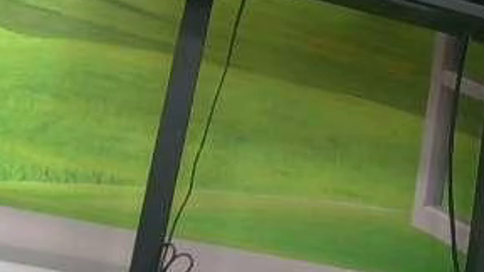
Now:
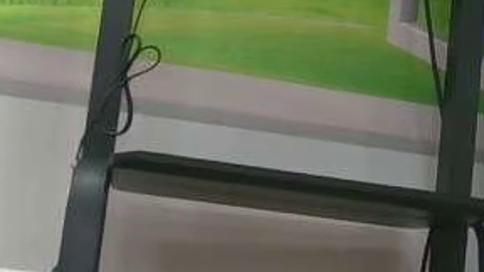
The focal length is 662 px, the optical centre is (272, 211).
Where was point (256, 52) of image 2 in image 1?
[285, 233]
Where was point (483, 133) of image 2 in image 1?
out of view
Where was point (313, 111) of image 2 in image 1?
out of view
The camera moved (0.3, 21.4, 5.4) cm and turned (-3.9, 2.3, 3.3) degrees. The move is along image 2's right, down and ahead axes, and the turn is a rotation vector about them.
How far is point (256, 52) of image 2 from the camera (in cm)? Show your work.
Match in image 1: (285, 233)
Lens distortion: small
With the camera's turn undone = (285, 233) rotated by (3.9, -2.3, -3.3) degrees = (258, 188)
Parallax in y = 188 - 52 = 136 px
Pixels from centre = 188 - 211 = -23 px
Depth = (focal length × move down - pixels from centre × move ahead) / parallax = (662 × 21.4 - (-23) × 5.4) / 136 = (14166.8 - (-124.2)) / 136 = 14291 / 136 = 105.1 cm
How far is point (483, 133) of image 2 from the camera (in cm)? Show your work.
Match in image 1: out of view, so can't triangulate
Estimated depth ≈ 111.8 cm
